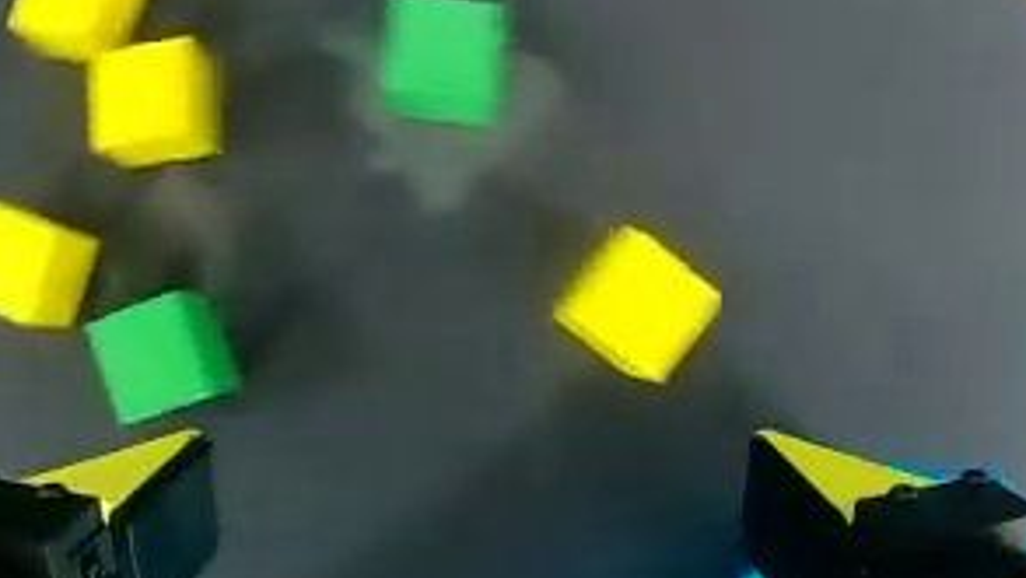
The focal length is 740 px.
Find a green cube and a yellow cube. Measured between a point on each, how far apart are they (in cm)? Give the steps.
Green cube: pixel (159, 352), depth: about 17.9 cm
Yellow cube: pixel (635, 306), depth: about 19.0 cm
Gap in the image plane: about 12.6 cm
Depth gap = 19.0 - 17.9 = 1.1 cm
Straight-line distance = sqrt(gap in the image plane^2 + depth gap^2) = sqrt(12.6^2 + 1.1^2) = 12.6 cm
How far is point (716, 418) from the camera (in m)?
0.213
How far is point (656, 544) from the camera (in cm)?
20.4
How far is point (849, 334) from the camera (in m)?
0.221
